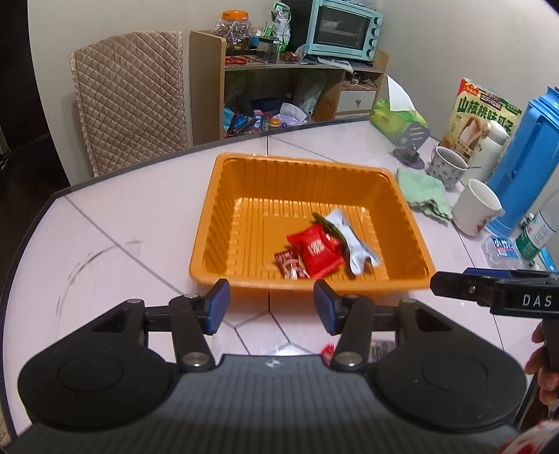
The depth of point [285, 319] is 0.283 meters.
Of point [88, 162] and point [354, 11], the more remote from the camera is point [88, 162].
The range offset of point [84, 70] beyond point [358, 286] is 0.380 meters.
